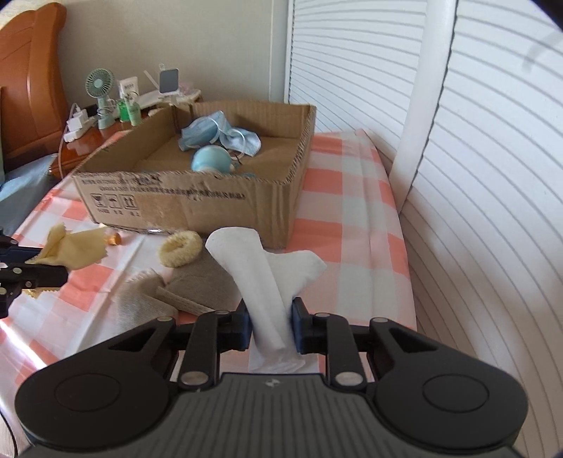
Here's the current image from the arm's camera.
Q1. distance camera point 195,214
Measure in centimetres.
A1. 23.1 centimetres or so.

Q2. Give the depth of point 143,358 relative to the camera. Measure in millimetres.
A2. Roughly 65 millimetres from the viewpoint.

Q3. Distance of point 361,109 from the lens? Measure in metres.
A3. Maybe 0.473 metres.

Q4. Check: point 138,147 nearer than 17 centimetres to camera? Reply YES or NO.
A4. NO

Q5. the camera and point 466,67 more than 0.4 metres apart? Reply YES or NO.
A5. NO

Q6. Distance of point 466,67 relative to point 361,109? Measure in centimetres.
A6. Best guess: 30.9 centimetres.

